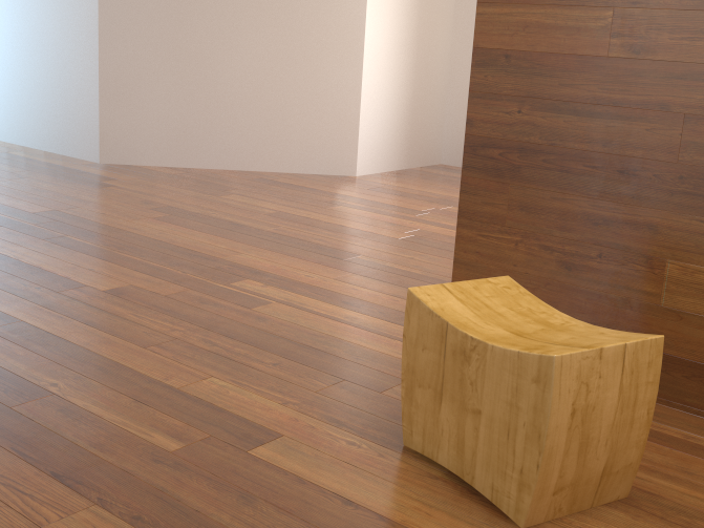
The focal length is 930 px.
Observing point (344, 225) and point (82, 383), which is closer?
point (82, 383)

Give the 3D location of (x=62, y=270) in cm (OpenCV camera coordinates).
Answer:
(-123, 3, 391)

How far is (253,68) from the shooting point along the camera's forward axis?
6486mm

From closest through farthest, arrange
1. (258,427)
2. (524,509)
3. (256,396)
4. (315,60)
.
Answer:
(524,509), (258,427), (256,396), (315,60)

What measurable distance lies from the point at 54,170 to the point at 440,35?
3.07 meters

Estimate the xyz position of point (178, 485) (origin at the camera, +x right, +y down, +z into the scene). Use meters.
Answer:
(-0.41, 0.53, 2.21)

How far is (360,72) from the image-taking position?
257 inches

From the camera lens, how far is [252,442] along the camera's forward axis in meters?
2.45

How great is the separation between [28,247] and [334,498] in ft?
8.48

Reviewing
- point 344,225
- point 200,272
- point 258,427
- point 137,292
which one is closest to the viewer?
point 258,427

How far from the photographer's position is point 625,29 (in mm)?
2770

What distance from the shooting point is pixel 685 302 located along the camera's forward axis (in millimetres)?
2793

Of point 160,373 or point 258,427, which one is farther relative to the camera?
point 160,373

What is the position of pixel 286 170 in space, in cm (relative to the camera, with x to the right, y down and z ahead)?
(-47, -67, 668)

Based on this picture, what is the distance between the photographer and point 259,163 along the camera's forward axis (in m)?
6.66

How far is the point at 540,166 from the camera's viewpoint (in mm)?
3015

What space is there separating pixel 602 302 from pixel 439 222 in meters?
2.42

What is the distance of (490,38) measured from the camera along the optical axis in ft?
10.0

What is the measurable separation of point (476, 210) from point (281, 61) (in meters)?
3.63

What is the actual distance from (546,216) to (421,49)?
13.9 feet

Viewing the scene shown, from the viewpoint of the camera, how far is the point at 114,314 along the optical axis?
11.1 feet

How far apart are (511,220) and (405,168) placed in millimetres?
4104

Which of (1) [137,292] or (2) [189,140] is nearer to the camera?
(1) [137,292]
